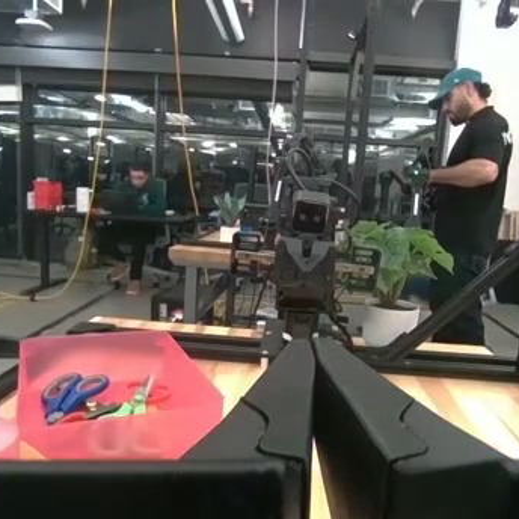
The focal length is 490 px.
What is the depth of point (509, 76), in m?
3.646
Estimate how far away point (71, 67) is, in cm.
439.5
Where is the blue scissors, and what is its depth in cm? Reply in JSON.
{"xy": [73, 390], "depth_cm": 59.1}
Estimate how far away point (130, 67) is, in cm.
440.0
